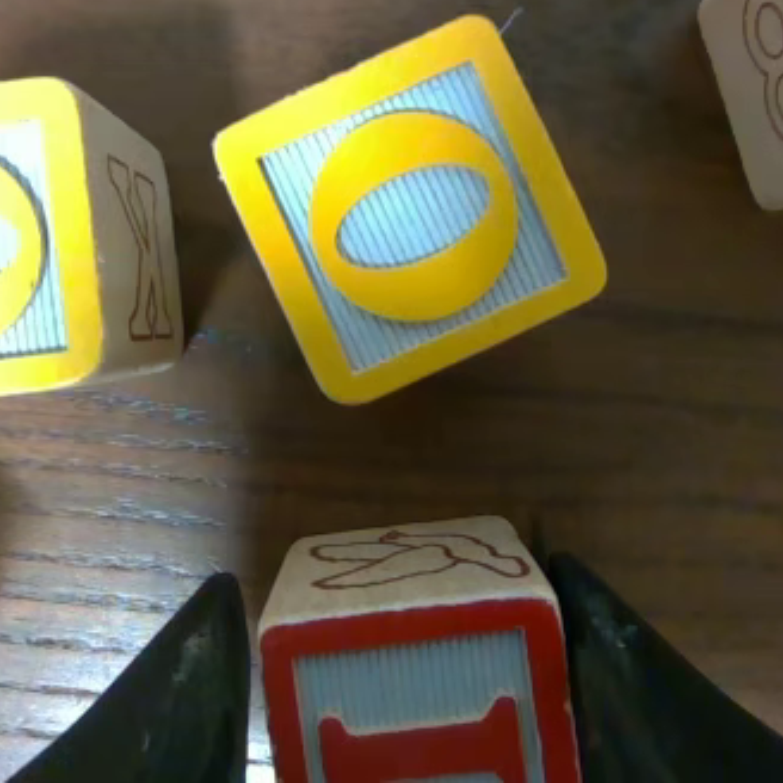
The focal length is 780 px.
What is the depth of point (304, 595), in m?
0.083
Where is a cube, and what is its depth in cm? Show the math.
Location: (409, 629)
Edges: (266, 677), (562, 644)
Size in pixels = √((562 - 266)² + (677 - 644)²) = 298 px
Real size ≈ 3.0 cm
Distance from the camera = focal length · real size / size in pixels = 780 · 3.0 / 298 = 7.9 cm
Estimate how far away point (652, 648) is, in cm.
6.9
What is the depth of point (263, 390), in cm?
10.3
